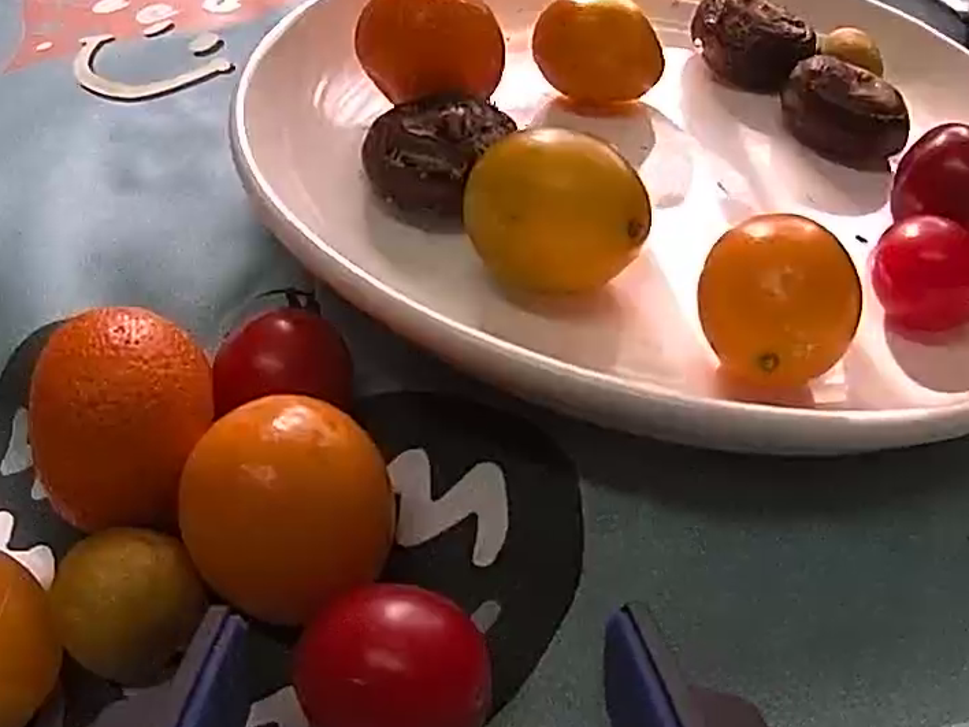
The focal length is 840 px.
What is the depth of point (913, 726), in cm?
12.1
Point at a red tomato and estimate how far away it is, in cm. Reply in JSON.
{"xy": [386, 670], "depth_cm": 11.8}
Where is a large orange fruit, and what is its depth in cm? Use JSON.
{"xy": [424, 33], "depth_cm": 21.6}
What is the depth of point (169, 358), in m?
0.147
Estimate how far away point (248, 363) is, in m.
0.159
